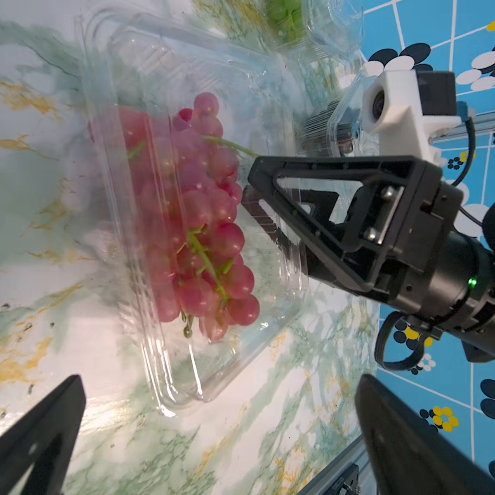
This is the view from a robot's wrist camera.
- If I wanted my jaws lined up with the container at 153,62, how far would I slide sideways? Tell me briefly.
- Maybe 4.3 cm left.
- Distance the end effector must still advance to draw even with the container at 153,62? Tell me briefly.
- 16.2 cm.
- Determine, in the wrist camera frame, whether the TCP must shift up or down to point straight at the container at 153,62. Answer in a sentence.
- Camera frame says up.
